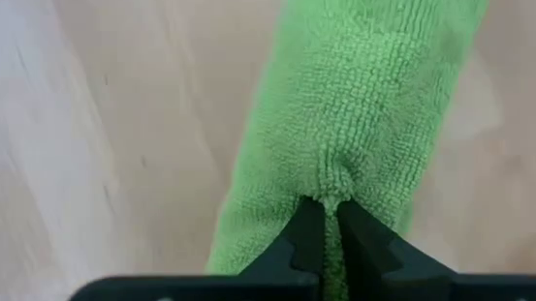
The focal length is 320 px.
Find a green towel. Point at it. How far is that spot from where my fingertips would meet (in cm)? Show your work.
Where the fingertips would meet: at (333, 213), depth ≈ 10.9 cm
Green towel: at (373, 39), depth ≈ 11.5 cm
Forward = object depth - fingertip depth = 11.5 - 10.9 = 0.6 cm
Right of the fingertips ≈ 1.5 cm
Down from the fingertips ≈ -6.3 cm
Distance = √(forward² + right² + down²) = √(0.6² + 1.5² + (-6.3)²) = 6.5 cm
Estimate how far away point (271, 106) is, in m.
0.12
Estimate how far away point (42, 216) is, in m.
0.16
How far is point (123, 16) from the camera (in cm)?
16.1
